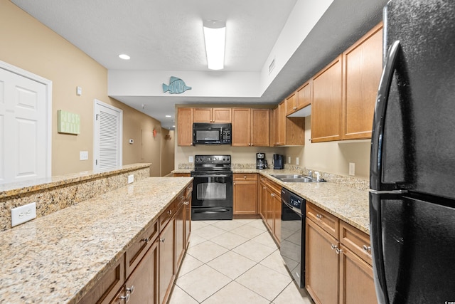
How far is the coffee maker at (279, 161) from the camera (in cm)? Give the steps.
Endpoints: (278, 153), (278, 169)
Actual size ≈ 32.1 cm
Size in pixels = 169 - 153 = 16 px
Focal length ≈ 190 px
Depth = focal length · actual size / size in pixels = 190 · 32.1 / 16 = 381.2 cm
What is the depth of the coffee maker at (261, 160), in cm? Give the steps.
Endpoints: (261, 152), (261, 169)
Actual size ≈ 35.5 cm
Size in pixels = 169 - 152 = 17 px
Depth = focal length · actual size / size in pixels = 190 · 35.5 / 17 = 396.8 cm
